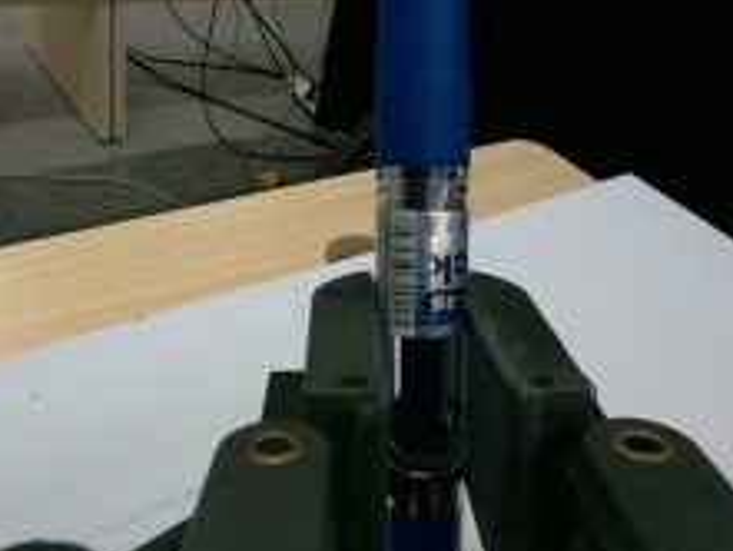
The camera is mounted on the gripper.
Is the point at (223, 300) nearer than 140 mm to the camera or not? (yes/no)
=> no
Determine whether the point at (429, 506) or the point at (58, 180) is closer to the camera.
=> the point at (429, 506)
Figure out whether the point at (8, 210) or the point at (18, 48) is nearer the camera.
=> the point at (8, 210)
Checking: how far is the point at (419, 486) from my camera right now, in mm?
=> 93 mm
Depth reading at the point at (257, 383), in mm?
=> 317 mm
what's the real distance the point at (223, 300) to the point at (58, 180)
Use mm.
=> 1347 mm
